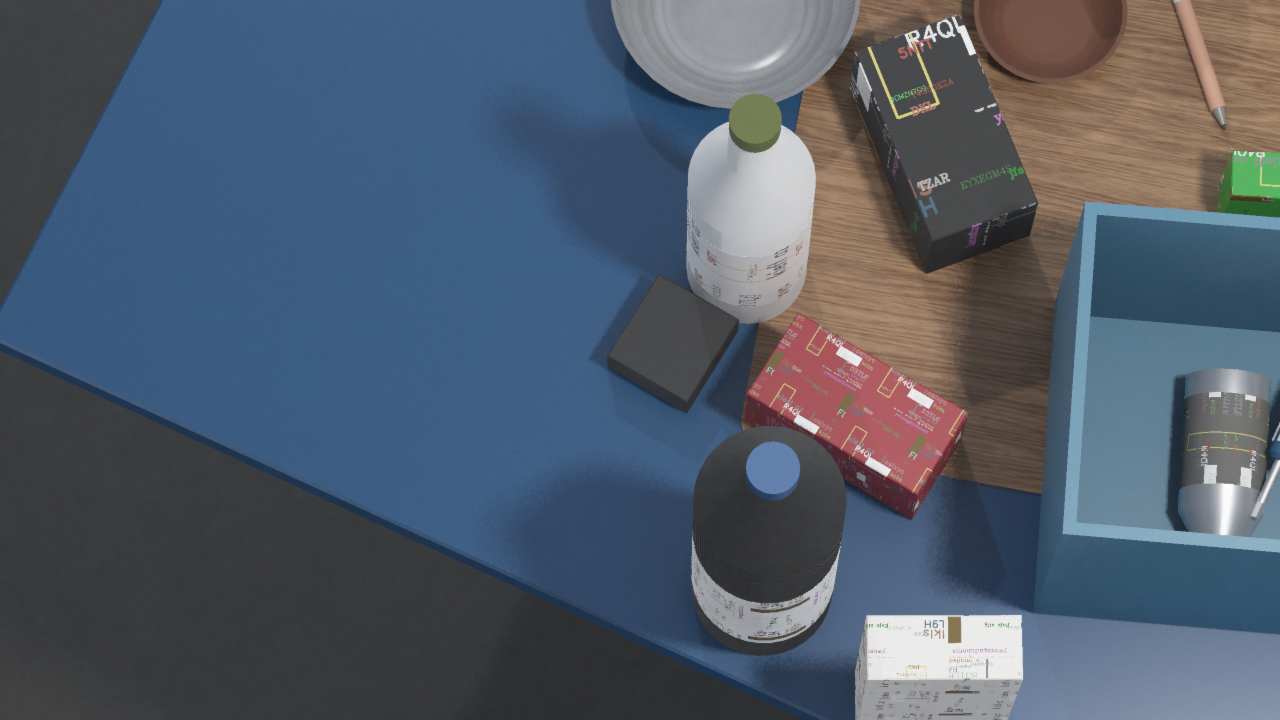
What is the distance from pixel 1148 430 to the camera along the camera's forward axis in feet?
9.527

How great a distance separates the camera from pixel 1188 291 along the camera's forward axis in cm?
285.0

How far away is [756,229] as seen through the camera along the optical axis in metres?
2.739

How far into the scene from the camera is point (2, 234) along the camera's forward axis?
12.112ft

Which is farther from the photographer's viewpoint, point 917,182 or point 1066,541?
point 917,182

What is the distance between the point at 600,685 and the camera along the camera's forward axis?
11.793ft

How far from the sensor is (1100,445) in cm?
290.1

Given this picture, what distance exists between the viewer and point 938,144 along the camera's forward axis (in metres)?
2.879

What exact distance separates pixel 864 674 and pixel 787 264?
0.264 m

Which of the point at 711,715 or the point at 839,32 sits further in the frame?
the point at 711,715

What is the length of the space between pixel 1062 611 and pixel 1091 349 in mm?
172

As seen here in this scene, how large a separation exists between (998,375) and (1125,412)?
83 millimetres

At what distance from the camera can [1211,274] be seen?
110.65 inches

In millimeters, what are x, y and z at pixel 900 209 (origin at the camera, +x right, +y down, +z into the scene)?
(165, -95, 2940)

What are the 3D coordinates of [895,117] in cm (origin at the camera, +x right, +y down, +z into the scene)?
(15.9, -15.1, 288.3)

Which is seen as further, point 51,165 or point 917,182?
point 51,165

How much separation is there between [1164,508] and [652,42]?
0.439 meters
